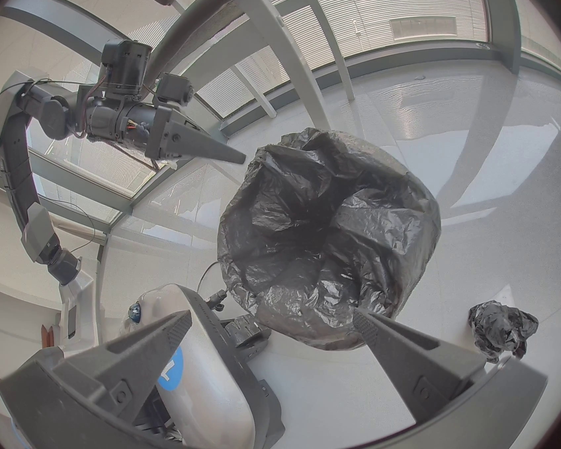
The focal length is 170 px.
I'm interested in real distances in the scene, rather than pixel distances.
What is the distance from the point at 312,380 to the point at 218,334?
27.1 cm

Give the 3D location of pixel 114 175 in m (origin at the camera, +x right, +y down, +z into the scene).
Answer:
(-1.429, -0.438, 1.062)

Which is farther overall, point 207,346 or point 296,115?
point 296,115

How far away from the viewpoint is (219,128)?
0.76 metres

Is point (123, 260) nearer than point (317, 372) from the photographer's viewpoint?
No

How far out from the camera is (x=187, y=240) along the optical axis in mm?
706

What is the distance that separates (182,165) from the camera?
3.284 ft

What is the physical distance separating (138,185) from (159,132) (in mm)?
1618

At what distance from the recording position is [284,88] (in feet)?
1.99

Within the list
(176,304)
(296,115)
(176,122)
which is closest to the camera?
(176,122)

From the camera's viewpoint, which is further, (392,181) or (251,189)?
(251,189)

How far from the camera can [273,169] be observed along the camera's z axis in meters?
0.22

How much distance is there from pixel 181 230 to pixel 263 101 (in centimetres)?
69.4

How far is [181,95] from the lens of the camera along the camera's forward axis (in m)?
0.15

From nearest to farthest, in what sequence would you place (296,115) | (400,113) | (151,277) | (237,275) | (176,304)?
(237,275)
(176,304)
(400,113)
(296,115)
(151,277)

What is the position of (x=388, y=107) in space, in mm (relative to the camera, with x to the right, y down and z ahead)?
(348, -370, 428)

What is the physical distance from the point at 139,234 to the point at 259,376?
1.31 metres

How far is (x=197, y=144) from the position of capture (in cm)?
13.9

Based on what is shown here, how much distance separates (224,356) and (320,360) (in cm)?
24.6

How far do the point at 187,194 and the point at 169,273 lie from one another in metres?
0.42

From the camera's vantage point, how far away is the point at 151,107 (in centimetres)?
13.9

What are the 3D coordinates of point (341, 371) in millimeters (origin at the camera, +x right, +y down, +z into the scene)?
(142, 326, 299)

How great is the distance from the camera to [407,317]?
0.915ft
